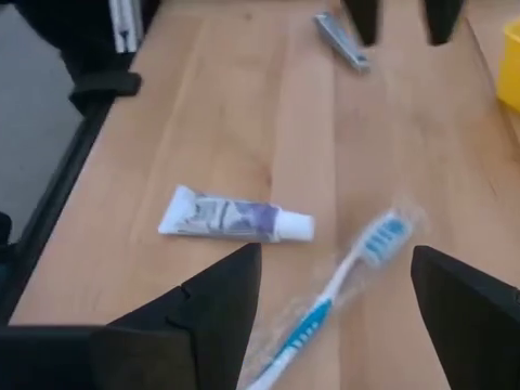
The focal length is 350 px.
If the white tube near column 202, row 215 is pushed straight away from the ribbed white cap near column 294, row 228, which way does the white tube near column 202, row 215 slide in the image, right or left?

left

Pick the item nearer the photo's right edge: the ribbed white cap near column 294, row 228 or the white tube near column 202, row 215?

the ribbed white cap

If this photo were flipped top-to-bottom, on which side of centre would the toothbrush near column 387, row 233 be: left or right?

right

